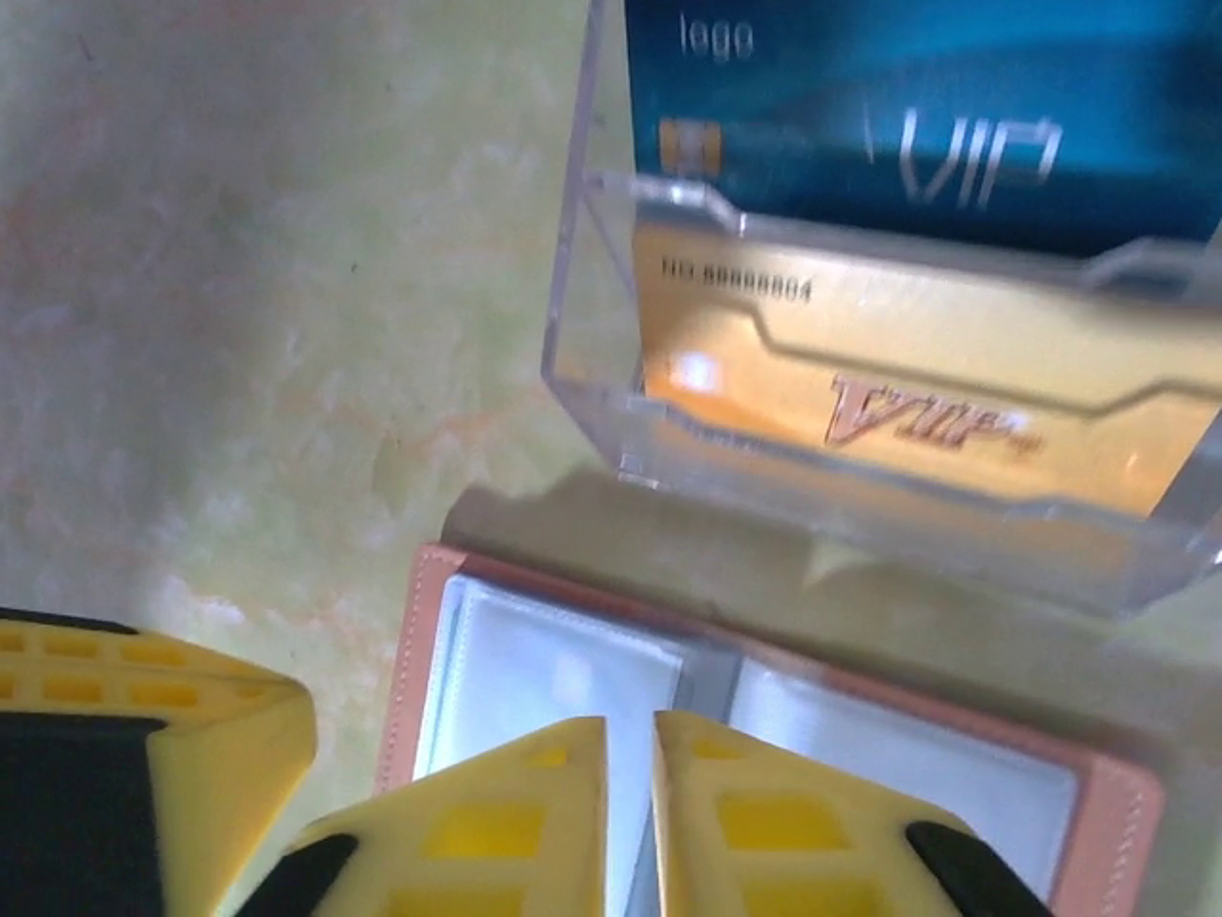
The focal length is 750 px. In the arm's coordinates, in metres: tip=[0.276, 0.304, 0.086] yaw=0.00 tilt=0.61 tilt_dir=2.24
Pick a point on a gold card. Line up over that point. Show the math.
Gold card: pixel (1007, 390)
Where the gripper would land: (756, 643)
Error right in the image ≈ 0.047 m
Error up in the image ≈ 0.046 m
Image right, in the arm's axes = (cos(yaw), sin(yaw)) = (cos(0.00), sin(0.00)) = (1.000, 0.000)
Image up, in the arm's axes = (-sin(yaw), cos(yaw)) = (0.000, 1.000)
Move = error right · image right + error up · image up = 0.047 · (1.000, 0.000) + 0.046 · (0.000, 1.000) = (0.047, 0.046) m
New position = tip + move = (0.276, 0.304) + (0.047, 0.046) = (0.323, 0.350) m
Distance to move = √(0.047² + 0.046²) = 0.066 m
Lined up to begin with (within 0.02 m)? 0.066 ≥ 0.02, so no
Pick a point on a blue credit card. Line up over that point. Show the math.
Blue credit card: pixel (1045, 125)
Where the gripper would land: (756, 643)
Error right in the image ≈ 0.052 m
Error up in the image ≈ 0.080 m
Image right, in the arm's axes = (cos(yaw), sin(yaw)) = (cos(0.00), sin(0.00)) = (1.000, 0.000)
Image up, in the arm's axes = (-sin(yaw), cos(yaw)) = (0.000, 1.000)
Move = error right · image right + error up · image up = 0.052 · (1.000, 0.000) + 0.080 · (0.000, 1.000) = (0.052, 0.080) m
New position = tip + move = (0.276, 0.304) + (0.052, 0.080) = (0.328, 0.384) m
Distance to move = √(0.052² + 0.080²) = 0.095 m
Lined up to begin with (within 0.02 m)? 0.095 ≥ 0.02, so no
